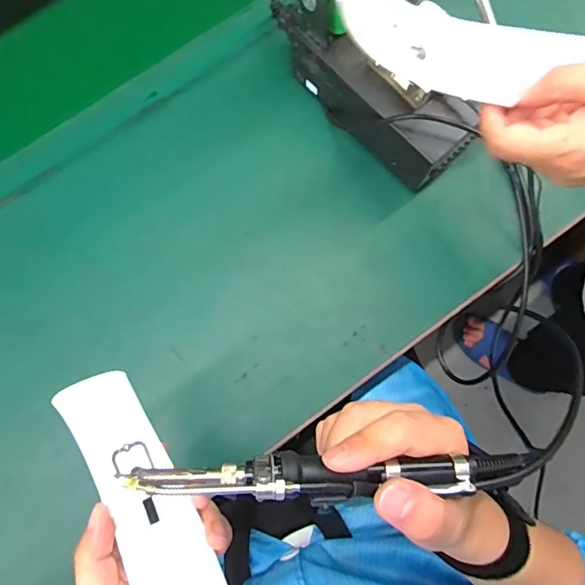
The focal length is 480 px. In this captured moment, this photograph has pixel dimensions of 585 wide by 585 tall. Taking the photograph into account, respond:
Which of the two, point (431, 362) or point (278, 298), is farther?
point (431, 362)

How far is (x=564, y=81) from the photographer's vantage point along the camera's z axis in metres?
0.286

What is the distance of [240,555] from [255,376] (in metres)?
0.206

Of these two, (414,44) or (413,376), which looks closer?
(414,44)

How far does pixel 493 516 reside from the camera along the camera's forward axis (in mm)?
315

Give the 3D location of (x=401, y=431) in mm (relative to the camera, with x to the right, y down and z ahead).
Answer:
(56, 72, 250)

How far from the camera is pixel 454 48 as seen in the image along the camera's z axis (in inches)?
12.28

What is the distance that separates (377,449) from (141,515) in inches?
6.62

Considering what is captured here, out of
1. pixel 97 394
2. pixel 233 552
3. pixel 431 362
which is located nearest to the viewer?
pixel 97 394

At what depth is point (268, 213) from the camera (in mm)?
482

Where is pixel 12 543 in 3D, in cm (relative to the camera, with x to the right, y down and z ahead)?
(-25.5, 22.9, 44.1)

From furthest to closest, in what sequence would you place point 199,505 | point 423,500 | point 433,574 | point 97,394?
point 433,574
point 199,505
point 97,394
point 423,500

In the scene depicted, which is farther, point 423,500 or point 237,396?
point 237,396

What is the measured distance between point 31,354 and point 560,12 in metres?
0.643

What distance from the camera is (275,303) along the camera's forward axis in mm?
467

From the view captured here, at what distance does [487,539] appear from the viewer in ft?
1.021

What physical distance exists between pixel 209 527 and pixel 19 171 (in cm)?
39.0

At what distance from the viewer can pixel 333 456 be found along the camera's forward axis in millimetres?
244

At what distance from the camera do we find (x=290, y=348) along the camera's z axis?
45.5 cm

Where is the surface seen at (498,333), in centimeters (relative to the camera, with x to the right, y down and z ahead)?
(48.9, 9.8, 115.1)

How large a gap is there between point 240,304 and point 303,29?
0.844 feet

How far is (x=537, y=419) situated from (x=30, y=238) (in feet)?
3.617

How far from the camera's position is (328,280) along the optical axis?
470 millimetres
